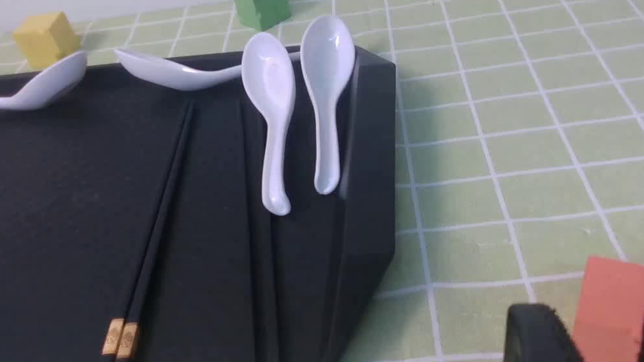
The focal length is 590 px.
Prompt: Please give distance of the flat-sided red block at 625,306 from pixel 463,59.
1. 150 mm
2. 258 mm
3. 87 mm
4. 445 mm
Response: 2

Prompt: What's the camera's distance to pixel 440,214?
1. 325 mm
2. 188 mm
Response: 1

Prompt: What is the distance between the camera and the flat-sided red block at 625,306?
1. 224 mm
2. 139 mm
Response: 1

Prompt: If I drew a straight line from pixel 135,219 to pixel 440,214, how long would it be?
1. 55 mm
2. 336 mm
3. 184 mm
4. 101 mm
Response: 3

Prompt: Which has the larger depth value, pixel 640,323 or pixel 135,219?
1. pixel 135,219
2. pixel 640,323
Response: 1

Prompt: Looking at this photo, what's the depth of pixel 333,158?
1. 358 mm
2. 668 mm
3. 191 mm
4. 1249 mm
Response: 1

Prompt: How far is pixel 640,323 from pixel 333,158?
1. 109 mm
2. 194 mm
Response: 2

